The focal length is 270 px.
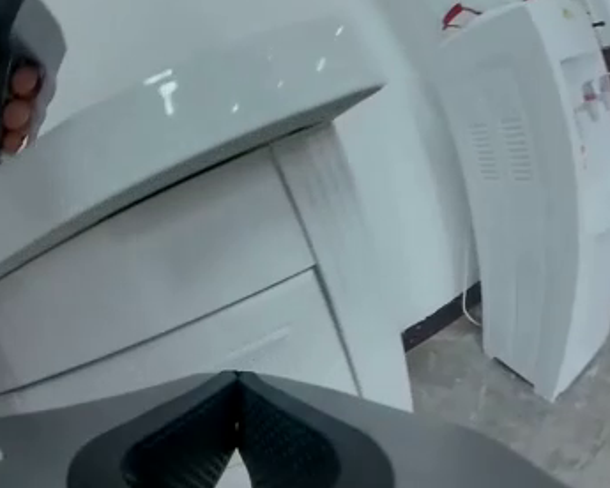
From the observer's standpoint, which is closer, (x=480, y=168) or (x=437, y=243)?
(x=480, y=168)

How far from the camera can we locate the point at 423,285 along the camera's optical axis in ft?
2.69

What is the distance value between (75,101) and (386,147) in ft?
2.59

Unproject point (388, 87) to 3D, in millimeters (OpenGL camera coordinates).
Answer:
(234, 408, -654)

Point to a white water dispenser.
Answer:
(533, 183)

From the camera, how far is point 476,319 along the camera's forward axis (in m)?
0.86

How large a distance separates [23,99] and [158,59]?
0.52 meters

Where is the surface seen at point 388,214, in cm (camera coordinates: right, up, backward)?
(22.6, 7.8, -72.8)

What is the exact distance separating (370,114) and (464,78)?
0.827 ft

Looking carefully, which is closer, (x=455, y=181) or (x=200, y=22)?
(x=200, y=22)

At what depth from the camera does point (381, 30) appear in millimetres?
623

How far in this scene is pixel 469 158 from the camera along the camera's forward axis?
0.55 m

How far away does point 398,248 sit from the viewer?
762 mm

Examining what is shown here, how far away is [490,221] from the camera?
57.3 centimetres

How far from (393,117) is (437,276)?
1.610 feet

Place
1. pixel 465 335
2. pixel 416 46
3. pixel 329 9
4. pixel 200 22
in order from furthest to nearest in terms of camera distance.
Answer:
pixel 465 335
pixel 416 46
pixel 329 9
pixel 200 22

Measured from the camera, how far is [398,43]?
2.116 ft

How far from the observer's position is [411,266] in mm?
788
